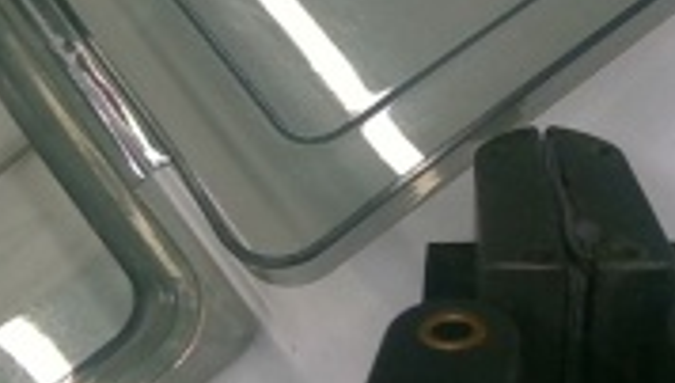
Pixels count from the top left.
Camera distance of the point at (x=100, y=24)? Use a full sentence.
The camera sees the point at (x=100, y=24) at a depth of 13.9 centimeters.

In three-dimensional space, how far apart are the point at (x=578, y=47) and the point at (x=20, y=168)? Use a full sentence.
Taking depth into account, the point at (x=578, y=47) and the point at (x=20, y=168) are 8.8 centimeters apart.

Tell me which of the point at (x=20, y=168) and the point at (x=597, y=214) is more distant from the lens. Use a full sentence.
In terms of distance to the camera, between the point at (x=20, y=168) and the point at (x=597, y=214) the larger belongs to the point at (x=20, y=168).

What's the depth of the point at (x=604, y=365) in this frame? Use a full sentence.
Looking through the camera, the point at (x=604, y=365) is about 7.6 centimeters away.

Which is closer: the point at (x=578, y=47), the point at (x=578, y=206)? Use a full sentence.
Between the point at (x=578, y=47) and the point at (x=578, y=206), the lens is nearest to the point at (x=578, y=206).

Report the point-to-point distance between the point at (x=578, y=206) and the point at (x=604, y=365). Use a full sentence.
As the crow flies, the point at (x=578, y=206) to the point at (x=604, y=365) is 1.7 centimeters.

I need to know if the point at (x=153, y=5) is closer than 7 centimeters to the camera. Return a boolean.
false

